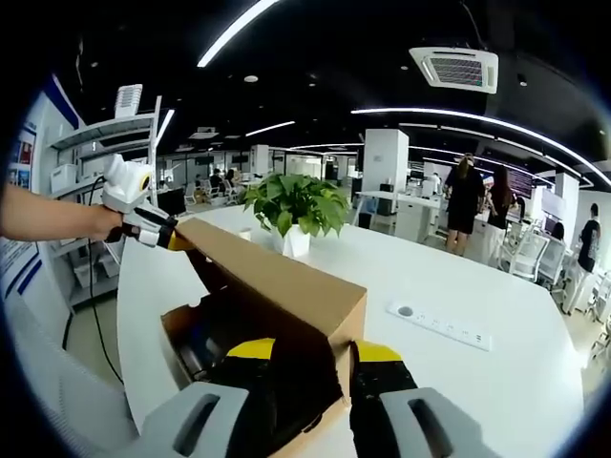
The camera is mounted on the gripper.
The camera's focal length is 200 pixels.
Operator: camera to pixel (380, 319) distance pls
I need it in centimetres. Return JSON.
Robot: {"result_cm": 43.2}
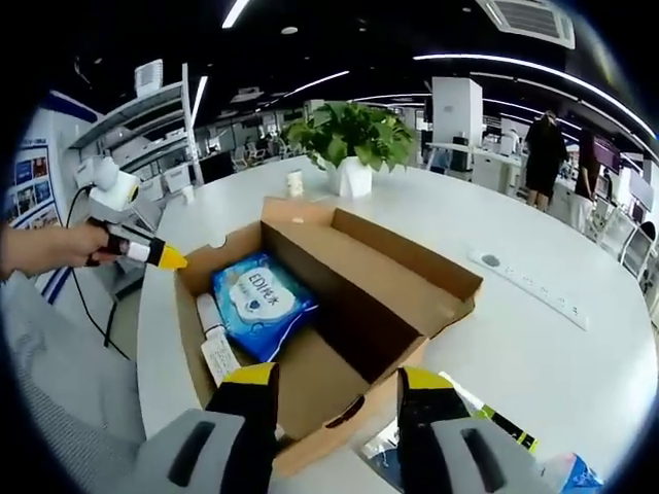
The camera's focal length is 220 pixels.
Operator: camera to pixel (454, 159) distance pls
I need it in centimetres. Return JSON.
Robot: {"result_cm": 334.2}
